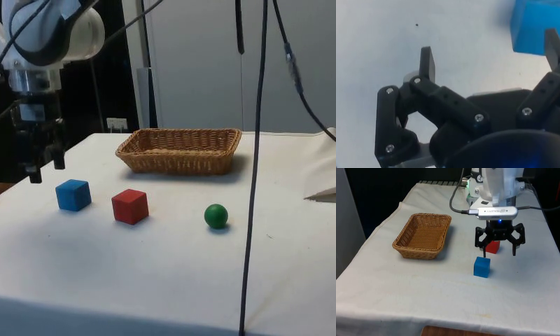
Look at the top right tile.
please estimate depth for the blue cube seen at <545, 16>
Round it.
Approximately 27 centimeters.
Is point <531, 59> less than 75 centimeters away from where the picture was taken? Return a boolean.
True
Next, the distance between the blue cube seen at <545, 16> and point <383, 79>. Round it.
Roughly 21 centimeters.
I'd like to know which is nearer the camera: point <441, 33> or point <344, 94>.
Point <441, 33> is closest.
Given 73 centimeters, is point <484, 84> nearer the camera than that? Return a boolean.
True
What distance separates point <450, 79> from the camera? Round it.
39 centimeters.
